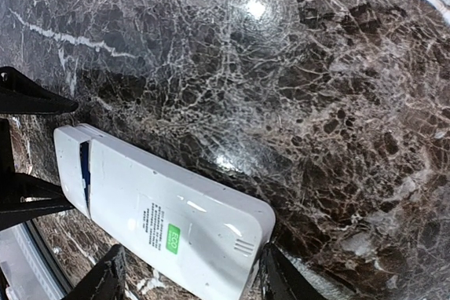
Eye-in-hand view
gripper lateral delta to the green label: 0.008 m left
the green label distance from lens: 0.110 m
